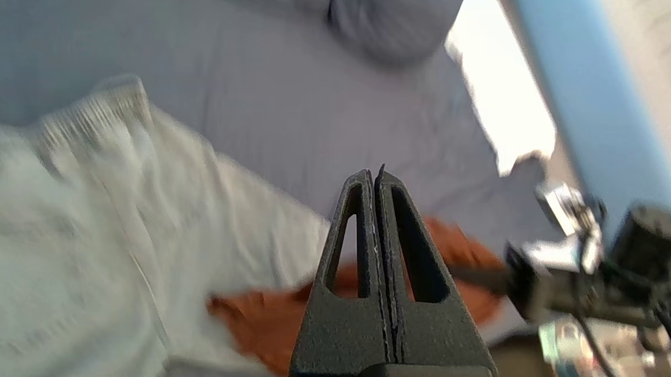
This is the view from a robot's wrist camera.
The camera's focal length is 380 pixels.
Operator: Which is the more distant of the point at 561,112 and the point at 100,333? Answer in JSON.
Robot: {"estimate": "point at 561,112"}
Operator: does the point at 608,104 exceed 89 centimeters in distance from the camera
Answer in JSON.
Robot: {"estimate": true}
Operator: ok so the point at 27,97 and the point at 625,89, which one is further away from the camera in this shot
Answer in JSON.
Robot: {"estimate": "point at 625,89"}
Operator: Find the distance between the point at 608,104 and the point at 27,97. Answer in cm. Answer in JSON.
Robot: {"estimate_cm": 192}
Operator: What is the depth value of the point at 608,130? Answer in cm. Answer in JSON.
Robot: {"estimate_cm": 157}
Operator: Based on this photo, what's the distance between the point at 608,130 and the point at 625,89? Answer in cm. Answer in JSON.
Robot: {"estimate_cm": 17}
